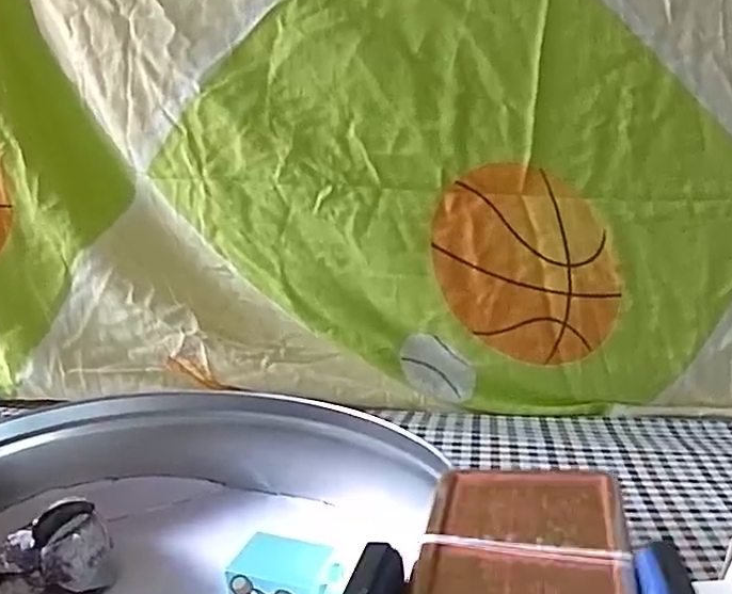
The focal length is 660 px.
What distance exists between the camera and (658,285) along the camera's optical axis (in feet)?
1.602

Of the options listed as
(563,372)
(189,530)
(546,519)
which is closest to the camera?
(546,519)

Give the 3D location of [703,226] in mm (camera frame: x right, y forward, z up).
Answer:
(269, 477, 64)

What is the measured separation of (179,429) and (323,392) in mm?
195

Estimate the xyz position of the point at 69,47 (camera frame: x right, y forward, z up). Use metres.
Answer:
(-0.265, 0.497, 0.219)

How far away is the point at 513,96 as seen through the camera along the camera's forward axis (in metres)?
0.474

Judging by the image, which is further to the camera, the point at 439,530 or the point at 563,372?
the point at 563,372

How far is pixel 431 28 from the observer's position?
47.2 cm

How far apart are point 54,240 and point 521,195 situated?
39.2 cm

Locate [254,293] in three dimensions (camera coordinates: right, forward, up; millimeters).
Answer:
(-91, 530, 4)

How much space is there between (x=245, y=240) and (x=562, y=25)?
29.8 centimetres

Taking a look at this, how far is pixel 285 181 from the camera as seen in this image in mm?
499

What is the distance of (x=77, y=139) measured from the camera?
517 mm

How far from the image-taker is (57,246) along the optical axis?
0.527 m

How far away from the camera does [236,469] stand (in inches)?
14.57

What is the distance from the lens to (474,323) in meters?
0.506

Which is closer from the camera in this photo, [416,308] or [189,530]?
[189,530]

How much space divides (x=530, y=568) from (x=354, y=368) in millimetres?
436

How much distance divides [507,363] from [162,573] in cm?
32.7

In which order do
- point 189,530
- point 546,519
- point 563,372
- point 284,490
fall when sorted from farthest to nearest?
point 563,372, point 284,490, point 189,530, point 546,519

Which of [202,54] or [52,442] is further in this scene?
[202,54]

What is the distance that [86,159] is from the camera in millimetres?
520

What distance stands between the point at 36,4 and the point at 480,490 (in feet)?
1.915
